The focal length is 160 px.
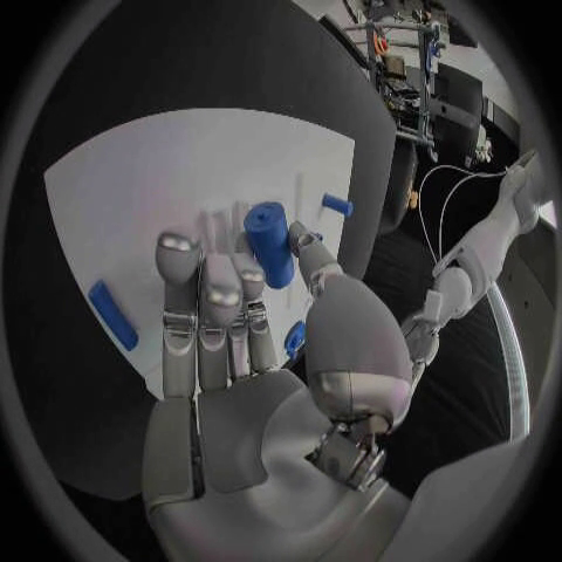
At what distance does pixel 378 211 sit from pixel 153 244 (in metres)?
0.69

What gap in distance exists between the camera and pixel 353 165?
0.830 ft

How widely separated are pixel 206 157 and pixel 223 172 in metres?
0.02

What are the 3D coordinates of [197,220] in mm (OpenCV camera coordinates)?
(-63, -38, 113)

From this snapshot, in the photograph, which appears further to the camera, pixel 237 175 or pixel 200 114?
pixel 237 175

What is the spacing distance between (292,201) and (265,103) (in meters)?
0.09

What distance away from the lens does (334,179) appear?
216 mm

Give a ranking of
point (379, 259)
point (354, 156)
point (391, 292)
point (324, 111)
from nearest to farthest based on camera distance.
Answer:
point (324, 111) < point (354, 156) < point (391, 292) < point (379, 259)

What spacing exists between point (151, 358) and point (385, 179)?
2.423 ft

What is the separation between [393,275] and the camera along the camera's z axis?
1.44 metres

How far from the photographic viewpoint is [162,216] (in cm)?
9.3

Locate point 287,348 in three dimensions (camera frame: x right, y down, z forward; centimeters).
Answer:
(2.3, 11.1, 31.0)

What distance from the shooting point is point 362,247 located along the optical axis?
517 mm

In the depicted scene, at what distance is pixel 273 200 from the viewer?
0.514 feet

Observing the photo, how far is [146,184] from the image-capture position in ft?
0.25

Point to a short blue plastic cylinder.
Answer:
[271, 242]

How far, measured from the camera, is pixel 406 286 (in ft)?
4.38

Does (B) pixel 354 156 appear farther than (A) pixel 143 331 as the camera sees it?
Yes
